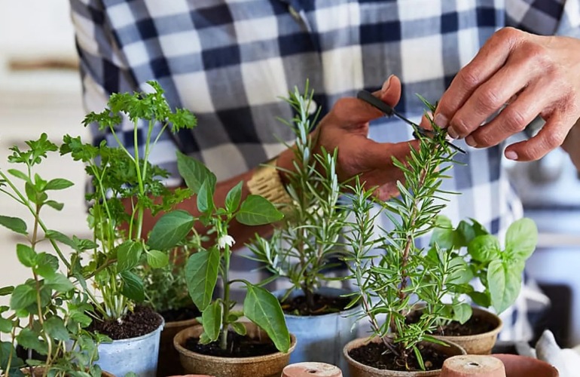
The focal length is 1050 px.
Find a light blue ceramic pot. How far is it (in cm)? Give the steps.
Position in the image: (322, 332)
Edges: (300, 290), (345, 376)
Size in the image = sqrt((345 - 300)^2 + (376 - 290)^2) = 97 px
True size ≈ 8.0 cm
Distance from the camera = focal length * true size / size in the image = 1050 * 8.0 / 97 = 86.6 cm
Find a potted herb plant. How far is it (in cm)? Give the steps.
Position in the image: (310, 247)
Edges: (306, 84), (317, 360)
Size in the image = sqrt((317 - 306)^2 + (360 - 84)^2) = 276 px
True size ≈ 24.1 cm
Distance from the camera = focal length * true size / size in the image = 1050 * 24.1 / 276 = 91.7 cm
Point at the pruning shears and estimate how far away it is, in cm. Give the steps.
Position in the image: (398, 114)
Edges: (357, 93), (465, 152)
Size in the image = sqrt((465 - 357)^2 + (152 - 93)^2) = 123 px
True size ≈ 10.9 cm
Distance from the camera = focal length * true size / size in the image = 1050 * 10.9 / 123 = 93.0 cm
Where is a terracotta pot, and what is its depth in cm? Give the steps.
Position in the image: (478, 338)
Edges: (461, 346), (501, 320)
Size in the image = sqrt((501 - 461)^2 + (346 - 320)^2) = 48 px
True size ≈ 3.9 cm
Distance from the camera = focal length * true size / size in the image = 1050 * 3.9 / 48 = 85.3 cm
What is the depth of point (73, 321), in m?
0.721
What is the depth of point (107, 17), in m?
1.358
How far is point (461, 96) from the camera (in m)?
0.844
